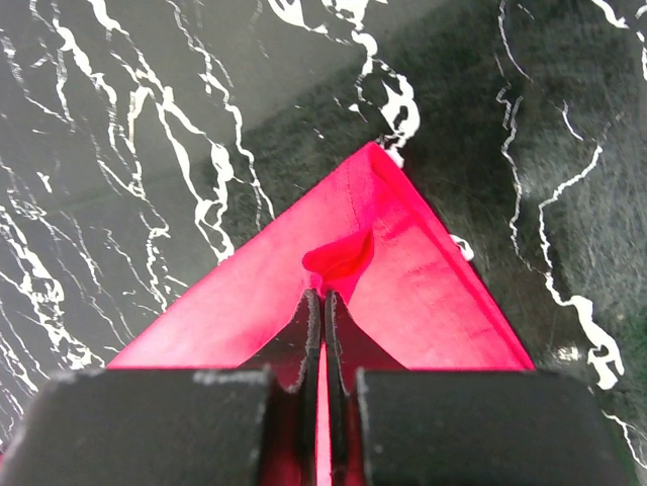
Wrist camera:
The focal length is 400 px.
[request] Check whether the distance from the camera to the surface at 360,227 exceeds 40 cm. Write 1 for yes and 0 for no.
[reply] 0
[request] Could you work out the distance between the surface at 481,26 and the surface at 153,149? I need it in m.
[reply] 0.193
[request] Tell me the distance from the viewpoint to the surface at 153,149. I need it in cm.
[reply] 24.4
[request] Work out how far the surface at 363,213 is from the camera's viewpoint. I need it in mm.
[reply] 188
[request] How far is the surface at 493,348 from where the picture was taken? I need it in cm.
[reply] 20.6
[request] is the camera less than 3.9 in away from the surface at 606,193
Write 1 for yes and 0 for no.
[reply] 0
